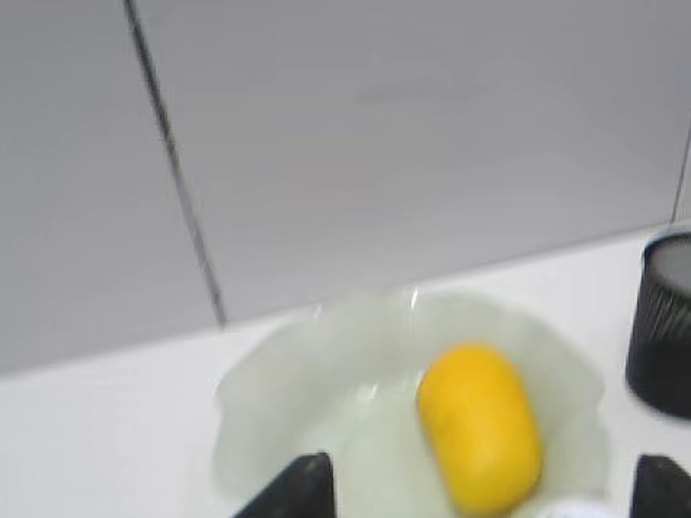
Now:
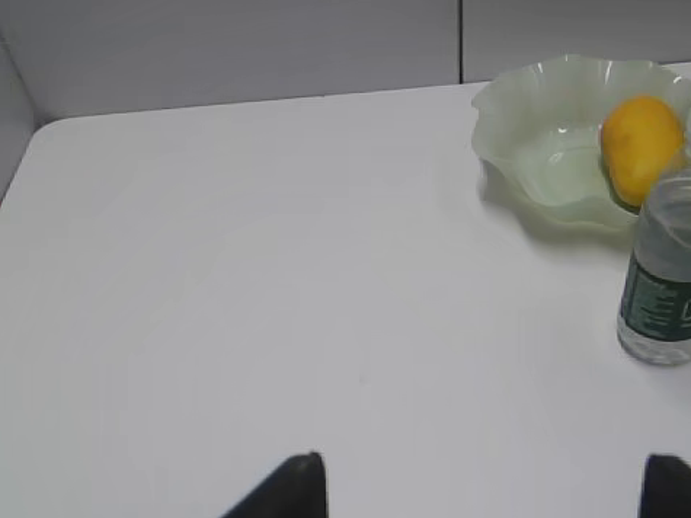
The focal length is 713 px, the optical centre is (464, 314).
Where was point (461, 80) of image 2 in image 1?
[223, 321]
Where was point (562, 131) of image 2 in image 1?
[369, 392]
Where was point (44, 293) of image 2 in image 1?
out of view
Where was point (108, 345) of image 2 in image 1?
out of view
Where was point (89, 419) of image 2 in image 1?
out of view
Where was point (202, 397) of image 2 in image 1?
out of view
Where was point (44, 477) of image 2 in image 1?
out of view
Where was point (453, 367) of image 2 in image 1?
out of view
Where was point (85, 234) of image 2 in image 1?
out of view
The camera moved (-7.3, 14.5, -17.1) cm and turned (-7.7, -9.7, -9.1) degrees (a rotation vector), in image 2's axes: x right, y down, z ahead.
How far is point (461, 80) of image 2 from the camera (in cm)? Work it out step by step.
Same point in image 1: (223, 321)
Lens distortion: small
With the camera's turn undone = (223, 321) rotated by (7.7, 9.7, 9.1) degrees = (359, 199)
Disparity in y = 199 − 80 = 119 px
Pixels from centre = 199 − 314 = -115 px
Depth = (focal length × move down − pixels from centre × move ahead) / disparity = (713 × 14.5 − (-115) × (-17.1)) / 119 = (10338.5 − 1966.5) / 119 = 8372 / 119 = 70.4 cm
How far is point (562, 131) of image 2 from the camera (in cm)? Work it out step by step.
Same point in image 1: (369, 392)
Lens distortion: small
With the camera's turn undone = (369, 392) rotated by (7.7, 9.7, 9.1) degrees = (487, 290)
Disparity in y = 290 − 131 = 159 px
Pixels from centre = 290 − 314 = -24 px
Depth = (focal length × move down − pixels from centre × move ahead) / disparity = (713 × 14.5 − (-24) × (-17.1)) / 159 = (10338.5 − 410.4) / 159 = 9928.1 / 159 = 62.4 cm
